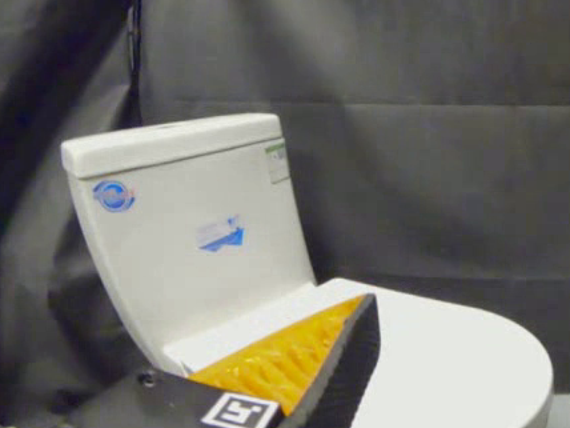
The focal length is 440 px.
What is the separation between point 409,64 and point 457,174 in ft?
0.77

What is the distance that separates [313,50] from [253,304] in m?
0.51

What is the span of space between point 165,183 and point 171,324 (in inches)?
8.57

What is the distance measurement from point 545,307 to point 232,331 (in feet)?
1.90

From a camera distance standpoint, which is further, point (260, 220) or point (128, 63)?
point (128, 63)

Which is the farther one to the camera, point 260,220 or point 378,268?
point 378,268

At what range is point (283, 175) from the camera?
0.71 meters

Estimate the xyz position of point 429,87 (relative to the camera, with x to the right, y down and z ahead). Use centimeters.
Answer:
(23.7, -24.5, 67.6)

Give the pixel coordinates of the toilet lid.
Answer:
(457,391)

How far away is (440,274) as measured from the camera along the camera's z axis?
2.630ft

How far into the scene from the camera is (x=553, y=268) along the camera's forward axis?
0.69 m

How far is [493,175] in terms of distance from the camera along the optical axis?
678mm

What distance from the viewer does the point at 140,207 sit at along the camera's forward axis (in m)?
0.54

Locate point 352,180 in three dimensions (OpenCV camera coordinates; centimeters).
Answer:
(12.7, -7.2, 81.2)

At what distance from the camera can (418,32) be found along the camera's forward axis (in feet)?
2.12

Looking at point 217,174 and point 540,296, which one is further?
point 540,296

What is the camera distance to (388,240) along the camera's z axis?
826 millimetres

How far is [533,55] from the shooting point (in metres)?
0.56
